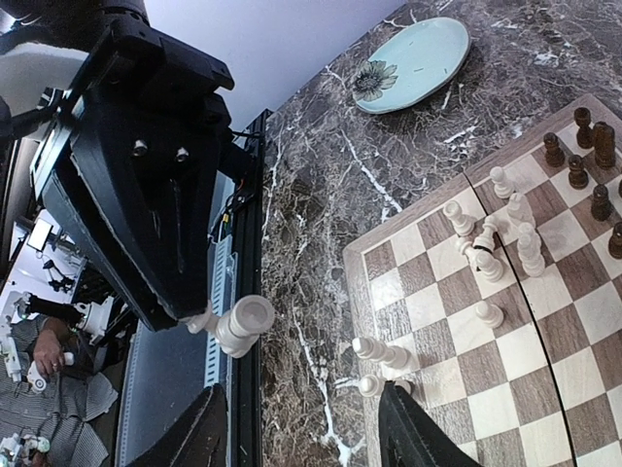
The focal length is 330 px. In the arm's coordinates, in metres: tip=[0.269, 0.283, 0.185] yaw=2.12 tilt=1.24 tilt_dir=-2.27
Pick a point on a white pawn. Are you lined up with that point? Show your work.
White pawn: pixel (463, 223)
Going straight down, the gripper lands at: (458, 417)
Error right in the image ~ 0.039 m
Error up in the image ~ 0.135 m
Image right, in the arm's axes = (cos(yaw), sin(yaw)) = (cos(2.12), sin(2.12)) = (-0.522, 0.853)
Image up, in the arm's axes = (-sin(yaw), cos(yaw)) = (-0.853, -0.522)
Move = error right * image right + error up * image up = 0.039 * (-0.522, 0.853) + 0.135 * (-0.853, -0.522) = (-0.136, -0.037) m
Target = tip + move = (0.269, 0.283) + (-0.136, -0.037) = (0.133, 0.246) m
Distance to move = sqrt((-0.136)**2 + (-0.037)**2) = 0.141 m
Lined up (within 0.02 m)? 0.141 >= 0.02, so no
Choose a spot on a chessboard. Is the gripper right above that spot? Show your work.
Chessboard: pixel (526, 391)
Going straight down, the gripper lands at: (458, 417)
Error right in the image ~ 0.048 m
Error up in the image ~ 0.004 m
Image right, in the arm's axes = (cos(yaw), sin(yaw)) = (cos(2.12), sin(2.12)) = (-0.522, 0.853)
Image up, in the arm's axes = (-sin(yaw), cos(yaw)) = (-0.853, -0.522)
Move = error right * image right + error up * image up = 0.048 * (-0.522, 0.853) + 0.004 * (-0.853, -0.522) = (-0.028, 0.039) m
Target = tip + move = (0.269, 0.283) + (-0.028, 0.039) = (0.241, 0.322) m
Distance to move = sqrt((-0.028)**2 + 0.039**2) = 0.048 m
Lined up (within 0.02 m)? 0.048 >= 0.02, so no
